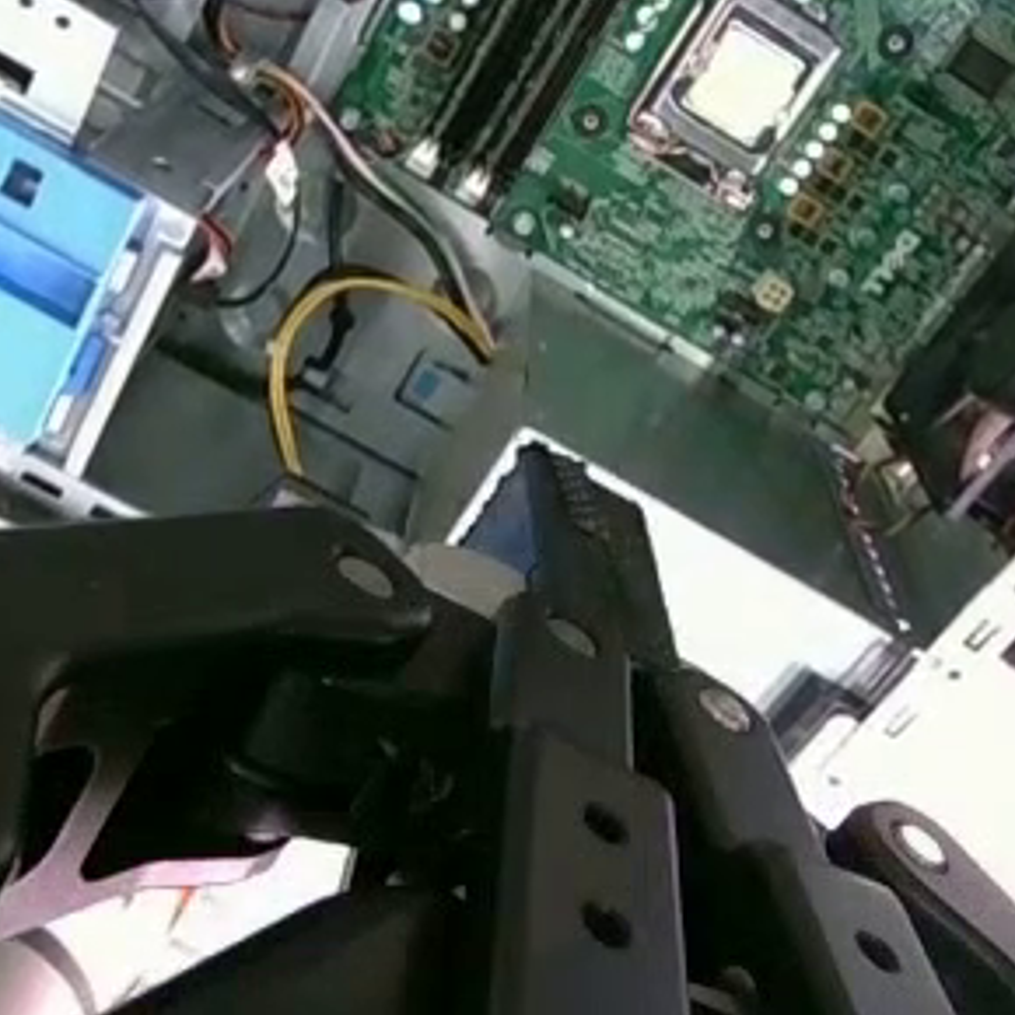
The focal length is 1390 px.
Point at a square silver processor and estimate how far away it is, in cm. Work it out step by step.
Location: (747, 71)
Edge pixels: (672, 47), (792, 126)
Size in the image = √((792 - 672)² + (126 - 47)²) = 144 px
Physical size ≈ 4.9 cm
Depth = focal length · physical size / size in the image = 1390 · 4.9 / 144 = 47.3 cm
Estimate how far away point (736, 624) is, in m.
0.425
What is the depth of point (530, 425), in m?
0.401
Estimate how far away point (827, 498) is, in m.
0.500
